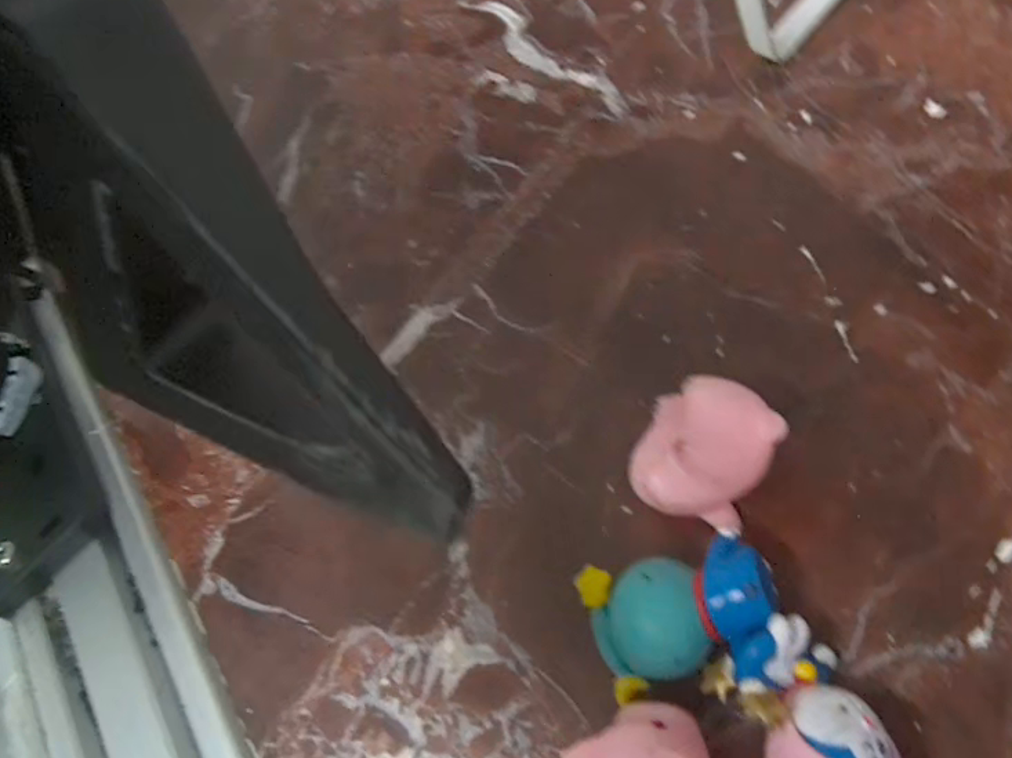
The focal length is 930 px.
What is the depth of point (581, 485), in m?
0.288
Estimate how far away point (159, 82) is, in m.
0.118
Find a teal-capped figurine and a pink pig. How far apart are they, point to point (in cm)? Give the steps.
Teal-capped figurine: at (652, 633), depth ~ 23.2 cm
Pink pig: at (697, 460), depth ~ 23.8 cm
Offset in the image plane ~ 4.1 cm
Depth offset = 23.8 - 23.2 = 0.6 cm
Total distance = sqrt(offset in the image plane**2 + depth offset**2) = sqrt(4.1**2 + 0.6**2) = 4.1 cm
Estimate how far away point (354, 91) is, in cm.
43.6
